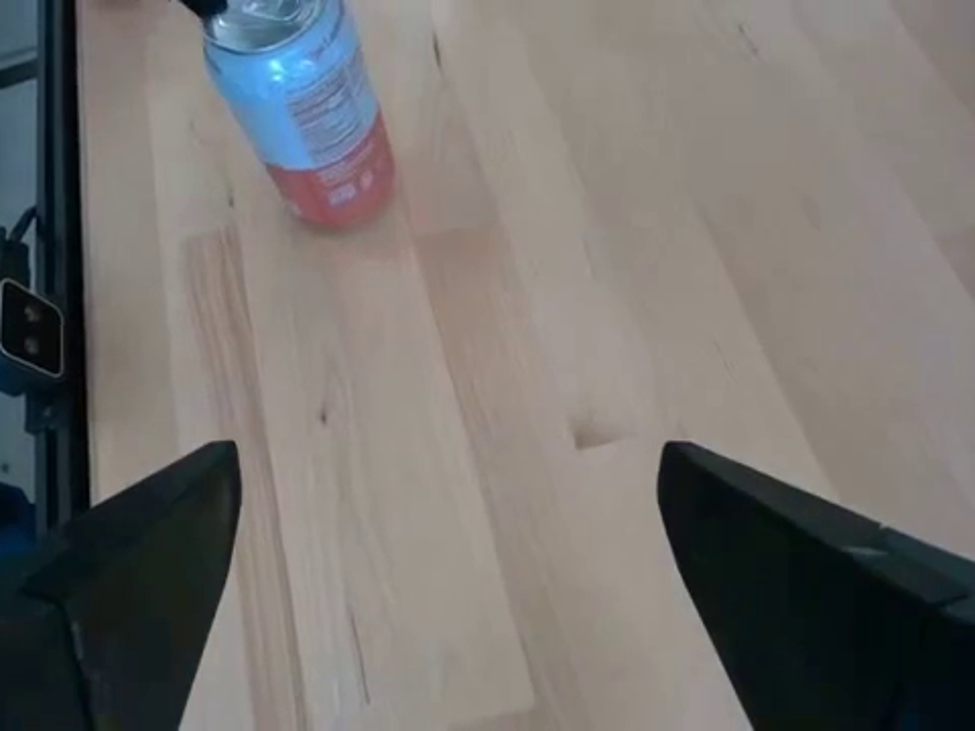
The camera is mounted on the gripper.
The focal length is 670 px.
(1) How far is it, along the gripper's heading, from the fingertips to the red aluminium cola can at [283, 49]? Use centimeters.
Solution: 18.5
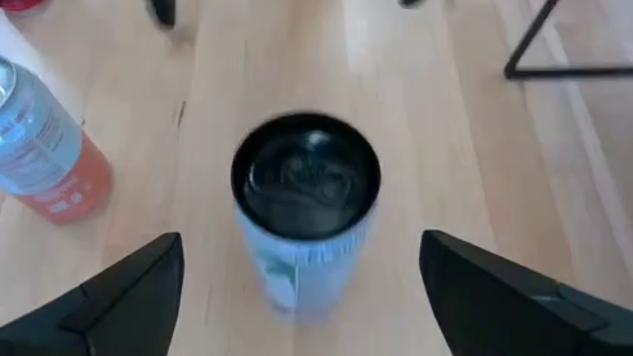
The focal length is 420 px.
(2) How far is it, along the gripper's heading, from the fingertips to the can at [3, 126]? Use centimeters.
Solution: 12.7
